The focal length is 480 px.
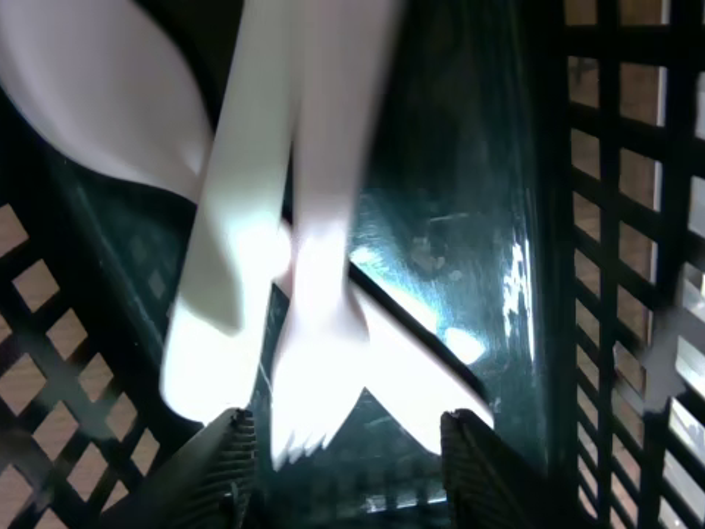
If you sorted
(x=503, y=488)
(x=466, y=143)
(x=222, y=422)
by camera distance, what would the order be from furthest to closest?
(x=466, y=143) > (x=222, y=422) > (x=503, y=488)

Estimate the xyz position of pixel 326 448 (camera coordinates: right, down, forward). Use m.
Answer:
(-0.008, 0.056, 0.145)

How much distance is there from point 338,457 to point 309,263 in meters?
0.07

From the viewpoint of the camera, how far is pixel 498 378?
0.13m

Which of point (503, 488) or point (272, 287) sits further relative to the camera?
point (272, 287)

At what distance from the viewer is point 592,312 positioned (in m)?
0.11

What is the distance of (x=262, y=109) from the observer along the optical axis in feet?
0.30

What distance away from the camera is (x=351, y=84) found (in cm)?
9.2

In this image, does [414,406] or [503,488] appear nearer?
[503,488]

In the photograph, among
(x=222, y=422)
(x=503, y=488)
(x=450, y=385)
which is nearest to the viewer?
(x=503, y=488)

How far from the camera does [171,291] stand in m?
0.12

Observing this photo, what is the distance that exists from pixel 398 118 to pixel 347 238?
0.03 meters

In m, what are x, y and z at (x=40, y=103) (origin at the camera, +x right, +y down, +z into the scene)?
(-0.062, -0.032, 0.092)

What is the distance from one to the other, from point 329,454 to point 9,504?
0.12 m

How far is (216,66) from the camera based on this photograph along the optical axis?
9.4cm

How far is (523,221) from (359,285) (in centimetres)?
4.1

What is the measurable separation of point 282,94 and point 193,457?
0.07 m

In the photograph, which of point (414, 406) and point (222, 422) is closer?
point (222, 422)

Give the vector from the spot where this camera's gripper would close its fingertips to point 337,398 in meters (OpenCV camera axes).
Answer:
(-0.001, 0.002, 0.032)

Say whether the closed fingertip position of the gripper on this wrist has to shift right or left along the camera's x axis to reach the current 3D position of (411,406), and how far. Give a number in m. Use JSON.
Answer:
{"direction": "right", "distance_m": 0.019}

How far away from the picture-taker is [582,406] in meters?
0.13

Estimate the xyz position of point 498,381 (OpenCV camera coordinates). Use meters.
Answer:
(0.041, 0.033, 0.134)

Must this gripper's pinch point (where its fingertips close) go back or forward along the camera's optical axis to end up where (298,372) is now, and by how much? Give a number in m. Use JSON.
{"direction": "forward", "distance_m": 0.026}

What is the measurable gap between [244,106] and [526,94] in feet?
0.19

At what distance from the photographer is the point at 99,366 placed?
129 millimetres

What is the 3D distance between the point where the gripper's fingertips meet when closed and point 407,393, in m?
0.04

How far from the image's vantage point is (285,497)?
0.515 ft
